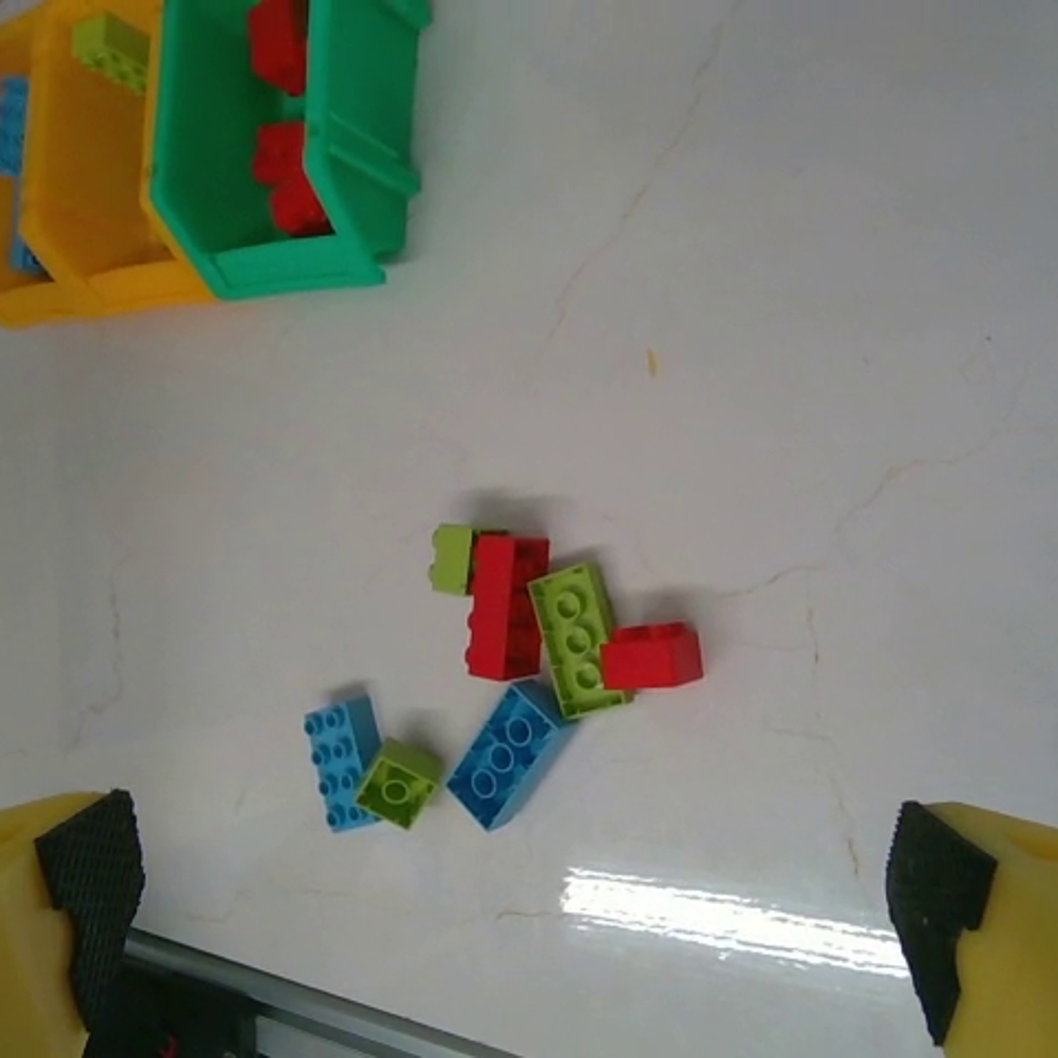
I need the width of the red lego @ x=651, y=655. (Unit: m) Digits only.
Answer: 0.025
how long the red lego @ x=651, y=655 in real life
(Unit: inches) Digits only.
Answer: 1.6
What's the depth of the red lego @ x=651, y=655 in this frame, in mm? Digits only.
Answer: 344
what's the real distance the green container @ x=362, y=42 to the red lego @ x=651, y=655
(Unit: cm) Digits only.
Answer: 31.9
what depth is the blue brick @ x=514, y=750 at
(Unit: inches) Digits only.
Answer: 15.4
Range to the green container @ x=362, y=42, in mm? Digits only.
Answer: 414
